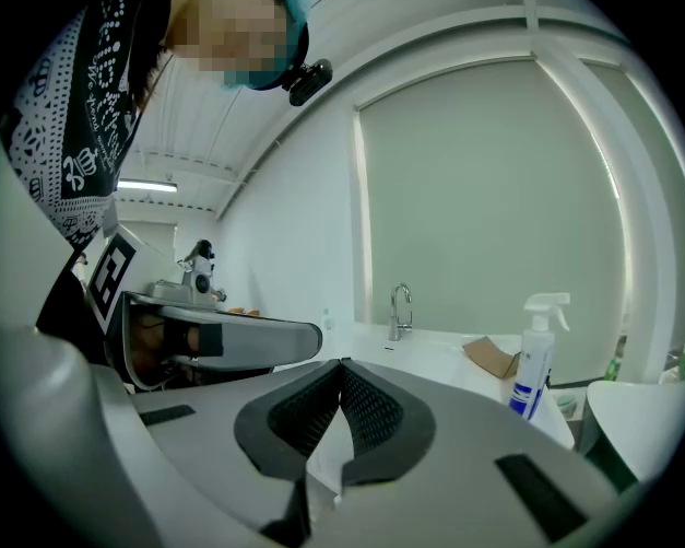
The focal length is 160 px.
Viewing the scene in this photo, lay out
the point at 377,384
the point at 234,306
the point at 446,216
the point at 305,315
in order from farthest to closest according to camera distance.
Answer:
the point at 234,306
the point at 305,315
the point at 446,216
the point at 377,384

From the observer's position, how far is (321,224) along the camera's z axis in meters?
1.116

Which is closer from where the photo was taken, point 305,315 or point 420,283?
point 420,283

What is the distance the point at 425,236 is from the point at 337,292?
0.607 m

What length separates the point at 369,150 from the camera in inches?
40.07

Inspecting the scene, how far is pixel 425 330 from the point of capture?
2.178 ft

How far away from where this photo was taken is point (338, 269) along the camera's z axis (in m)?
1.008

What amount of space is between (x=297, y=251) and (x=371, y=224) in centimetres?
62.4

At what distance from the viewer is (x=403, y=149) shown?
2.823ft

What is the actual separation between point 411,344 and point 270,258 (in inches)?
57.60

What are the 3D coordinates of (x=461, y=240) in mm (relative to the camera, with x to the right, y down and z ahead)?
(584, -168, 690)

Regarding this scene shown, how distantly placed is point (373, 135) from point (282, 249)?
120.6 centimetres

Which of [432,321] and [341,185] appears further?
[341,185]

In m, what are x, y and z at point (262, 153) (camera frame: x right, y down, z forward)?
(-1.054, -1.599, 1.758)

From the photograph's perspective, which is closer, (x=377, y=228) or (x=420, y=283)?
(x=420, y=283)

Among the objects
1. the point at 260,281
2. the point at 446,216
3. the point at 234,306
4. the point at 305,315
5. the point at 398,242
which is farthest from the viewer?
the point at 234,306

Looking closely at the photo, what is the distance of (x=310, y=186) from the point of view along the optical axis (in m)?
1.213

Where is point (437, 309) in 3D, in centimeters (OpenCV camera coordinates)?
(48.8, 17.9, 75.9)

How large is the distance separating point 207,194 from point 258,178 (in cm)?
173.8

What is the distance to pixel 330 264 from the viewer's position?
105.0 centimetres

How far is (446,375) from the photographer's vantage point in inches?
15.57

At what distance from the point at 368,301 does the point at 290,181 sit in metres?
1.320

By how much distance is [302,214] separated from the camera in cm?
126.2
